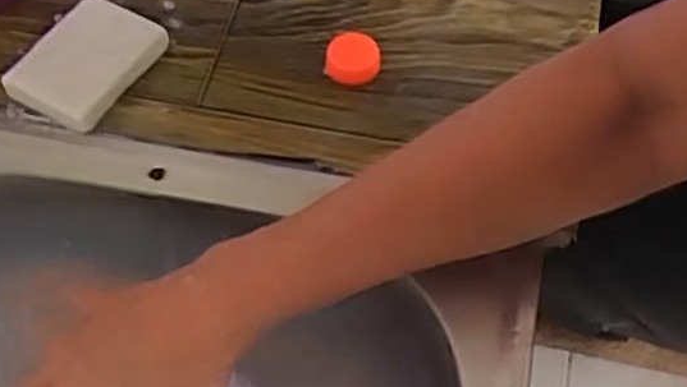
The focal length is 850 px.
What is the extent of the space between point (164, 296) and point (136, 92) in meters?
0.159

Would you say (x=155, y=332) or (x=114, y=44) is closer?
(x=155, y=332)

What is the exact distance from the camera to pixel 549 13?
530 millimetres

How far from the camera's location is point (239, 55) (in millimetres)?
509

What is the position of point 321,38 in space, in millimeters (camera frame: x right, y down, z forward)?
(-13, -94, 515)

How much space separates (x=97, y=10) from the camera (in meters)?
0.502

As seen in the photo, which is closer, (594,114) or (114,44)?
(594,114)

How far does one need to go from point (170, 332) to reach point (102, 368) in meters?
0.039

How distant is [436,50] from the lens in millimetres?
512

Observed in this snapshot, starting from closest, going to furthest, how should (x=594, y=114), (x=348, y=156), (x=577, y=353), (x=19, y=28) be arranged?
(x=594, y=114) → (x=348, y=156) → (x=19, y=28) → (x=577, y=353)

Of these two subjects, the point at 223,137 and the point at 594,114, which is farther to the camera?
the point at 223,137

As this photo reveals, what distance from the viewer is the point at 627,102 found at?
35.5cm

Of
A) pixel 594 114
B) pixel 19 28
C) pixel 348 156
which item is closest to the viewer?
pixel 594 114

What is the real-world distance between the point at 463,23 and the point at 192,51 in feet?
0.548

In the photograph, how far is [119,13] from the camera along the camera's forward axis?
49.9cm

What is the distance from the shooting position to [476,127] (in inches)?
14.80

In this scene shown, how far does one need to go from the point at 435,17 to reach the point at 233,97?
0.452ft

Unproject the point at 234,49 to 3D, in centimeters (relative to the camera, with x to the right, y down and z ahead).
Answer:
(-6.5, -8.7, 51.1)

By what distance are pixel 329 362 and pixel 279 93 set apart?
15.6cm

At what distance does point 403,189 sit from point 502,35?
0.626 feet

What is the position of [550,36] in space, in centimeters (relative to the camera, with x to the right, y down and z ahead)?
(12.8, -9.7, 52.1)

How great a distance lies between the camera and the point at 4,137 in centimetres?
47.4

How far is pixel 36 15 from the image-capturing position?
0.526 meters
